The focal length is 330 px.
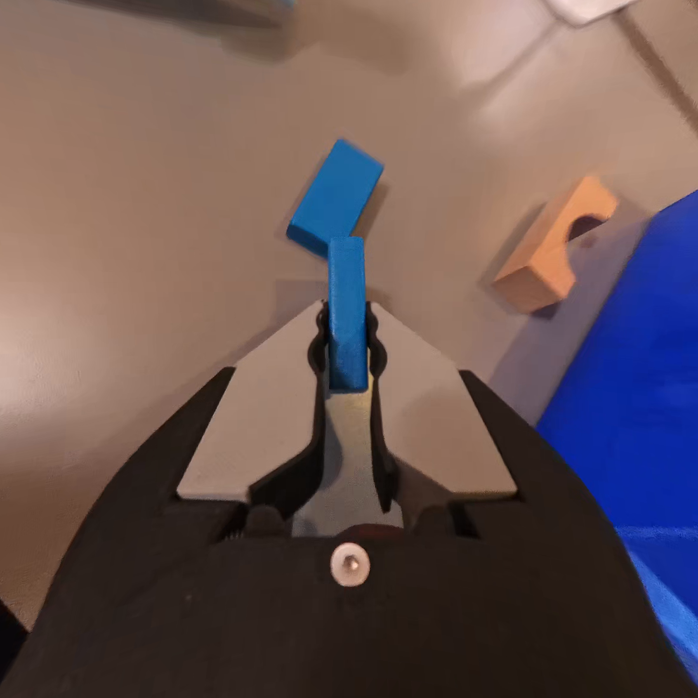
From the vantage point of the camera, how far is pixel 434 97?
220 millimetres

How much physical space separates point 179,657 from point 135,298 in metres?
0.14

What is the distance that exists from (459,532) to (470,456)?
0.049ft

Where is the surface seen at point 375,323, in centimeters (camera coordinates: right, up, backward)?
(1.0, 1.0, -11.9)

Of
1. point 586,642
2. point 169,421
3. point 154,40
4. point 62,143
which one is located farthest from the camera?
point 154,40

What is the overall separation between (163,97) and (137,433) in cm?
16.5

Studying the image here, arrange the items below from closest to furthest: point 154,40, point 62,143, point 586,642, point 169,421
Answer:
point 586,642, point 169,421, point 62,143, point 154,40

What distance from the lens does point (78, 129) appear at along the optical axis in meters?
0.15

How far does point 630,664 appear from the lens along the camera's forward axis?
0.04m

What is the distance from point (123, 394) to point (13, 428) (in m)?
0.04

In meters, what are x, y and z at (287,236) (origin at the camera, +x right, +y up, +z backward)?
(-0.032, 0.059, -0.172)

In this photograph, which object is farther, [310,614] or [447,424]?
[447,424]

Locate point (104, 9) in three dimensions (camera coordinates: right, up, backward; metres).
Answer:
(-0.124, 0.173, -0.162)

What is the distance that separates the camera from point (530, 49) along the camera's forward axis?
26.1 centimetres

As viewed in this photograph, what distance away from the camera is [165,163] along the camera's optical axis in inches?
6.26

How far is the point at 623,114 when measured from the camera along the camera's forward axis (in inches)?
11.20

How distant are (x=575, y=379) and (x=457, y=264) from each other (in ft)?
0.32

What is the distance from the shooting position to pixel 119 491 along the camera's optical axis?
0.211 ft

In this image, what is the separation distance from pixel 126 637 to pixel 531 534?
0.06 meters

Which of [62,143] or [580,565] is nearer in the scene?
[580,565]

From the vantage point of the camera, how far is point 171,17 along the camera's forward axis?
172 millimetres

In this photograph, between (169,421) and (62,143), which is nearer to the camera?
(169,421)

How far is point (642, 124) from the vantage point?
29.1cm
